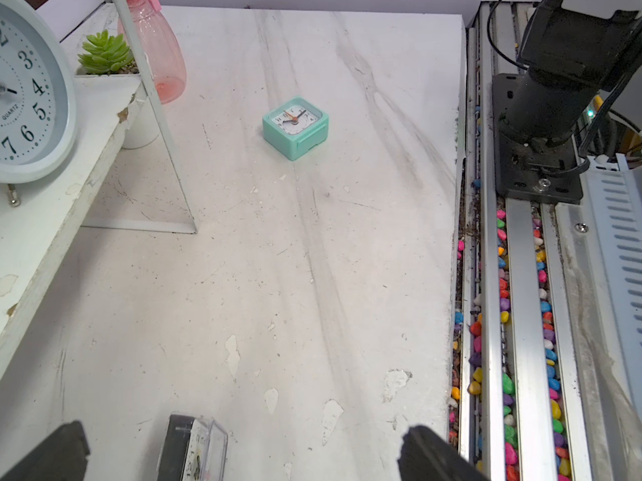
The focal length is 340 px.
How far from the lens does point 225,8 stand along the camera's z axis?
0.66 metres

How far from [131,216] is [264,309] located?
0.19 meters

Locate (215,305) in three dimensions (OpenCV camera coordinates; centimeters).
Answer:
(-10.0, 5.8, 30.6)

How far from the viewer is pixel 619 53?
0.34 m

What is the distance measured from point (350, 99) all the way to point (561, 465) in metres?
0.42

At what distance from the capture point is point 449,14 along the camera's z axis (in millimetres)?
671

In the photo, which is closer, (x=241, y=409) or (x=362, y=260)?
(x=241, y=409)

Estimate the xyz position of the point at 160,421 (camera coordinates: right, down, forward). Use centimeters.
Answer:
(-12.8, 13.5, 24.6)

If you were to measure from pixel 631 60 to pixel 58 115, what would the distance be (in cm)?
43.6

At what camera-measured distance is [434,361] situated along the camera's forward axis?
11.66 inches

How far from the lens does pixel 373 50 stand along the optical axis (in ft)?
1.86

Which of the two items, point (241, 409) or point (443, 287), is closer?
point (241, 409)

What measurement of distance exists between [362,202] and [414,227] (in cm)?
5.7

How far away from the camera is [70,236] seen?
155 millimetres

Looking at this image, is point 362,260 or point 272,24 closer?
point 362,260

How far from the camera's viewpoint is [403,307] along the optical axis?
321mm

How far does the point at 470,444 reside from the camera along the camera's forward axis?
0.905ft

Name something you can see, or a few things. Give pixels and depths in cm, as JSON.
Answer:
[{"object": "pink spray bottle", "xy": [159, 57], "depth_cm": 44.9}]
